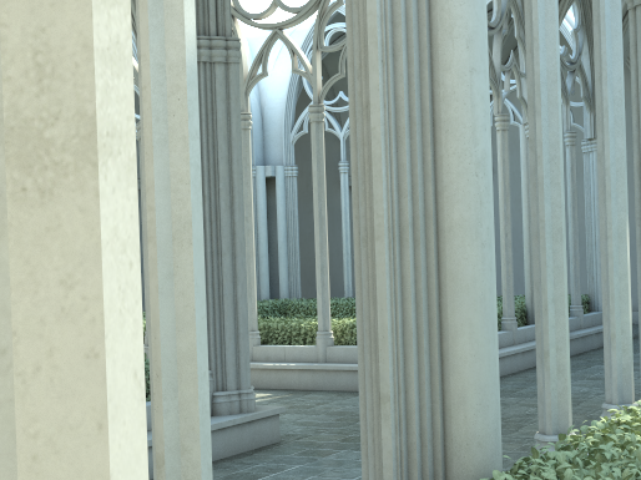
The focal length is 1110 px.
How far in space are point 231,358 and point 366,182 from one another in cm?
653

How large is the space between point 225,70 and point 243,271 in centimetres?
199

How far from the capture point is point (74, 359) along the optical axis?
2.23 ft

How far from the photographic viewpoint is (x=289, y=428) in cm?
1222

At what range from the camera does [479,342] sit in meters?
4.64

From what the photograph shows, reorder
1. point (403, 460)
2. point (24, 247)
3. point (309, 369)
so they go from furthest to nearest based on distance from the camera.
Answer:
1. point (309, 369)
2. point (403, 460)
3. point (24, 247)

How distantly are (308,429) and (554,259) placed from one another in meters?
6.31

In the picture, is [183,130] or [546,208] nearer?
[183,130]

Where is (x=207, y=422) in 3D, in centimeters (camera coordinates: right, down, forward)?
(-34, 56, 344)

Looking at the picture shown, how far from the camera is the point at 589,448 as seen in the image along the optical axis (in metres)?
5.02

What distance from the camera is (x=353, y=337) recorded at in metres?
16.1

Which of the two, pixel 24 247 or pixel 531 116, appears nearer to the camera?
pixel 24 247

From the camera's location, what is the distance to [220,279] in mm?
11020

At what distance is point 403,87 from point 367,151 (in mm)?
312

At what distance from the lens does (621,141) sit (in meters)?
7.34

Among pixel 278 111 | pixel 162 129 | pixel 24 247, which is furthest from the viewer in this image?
pixel 278 111

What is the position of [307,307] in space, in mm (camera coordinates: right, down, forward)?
(-286, 1530, 25202)

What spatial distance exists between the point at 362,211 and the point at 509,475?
51.3 inches

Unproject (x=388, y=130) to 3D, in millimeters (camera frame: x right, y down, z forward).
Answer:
(284, -457, 4614)

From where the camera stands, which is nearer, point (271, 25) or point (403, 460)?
point (403, 460)

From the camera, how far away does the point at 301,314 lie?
25.0 metres

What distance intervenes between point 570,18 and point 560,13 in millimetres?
4223

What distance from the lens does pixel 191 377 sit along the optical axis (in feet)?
11.2
